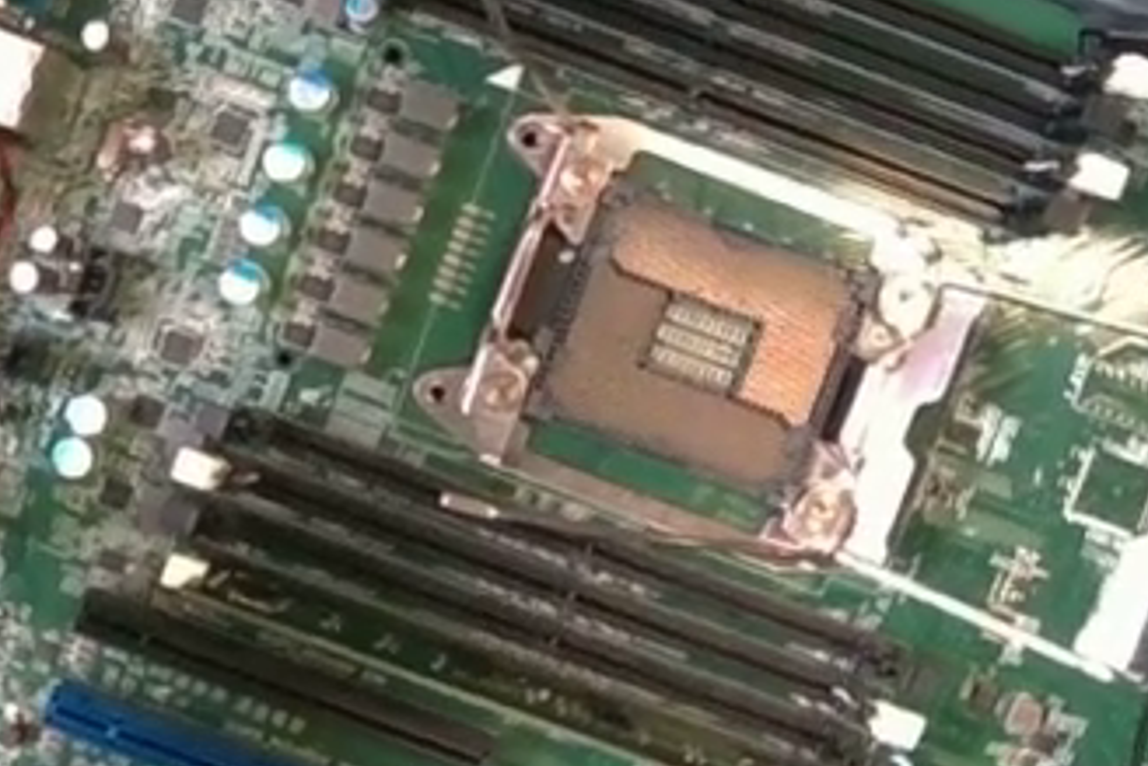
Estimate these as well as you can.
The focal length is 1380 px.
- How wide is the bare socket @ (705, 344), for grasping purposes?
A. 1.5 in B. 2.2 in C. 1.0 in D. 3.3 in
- B
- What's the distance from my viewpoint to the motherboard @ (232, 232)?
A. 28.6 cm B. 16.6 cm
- A
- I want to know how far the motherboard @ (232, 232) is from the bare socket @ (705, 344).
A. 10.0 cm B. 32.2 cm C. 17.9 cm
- A
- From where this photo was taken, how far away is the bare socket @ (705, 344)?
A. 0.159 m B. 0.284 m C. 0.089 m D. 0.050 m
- B
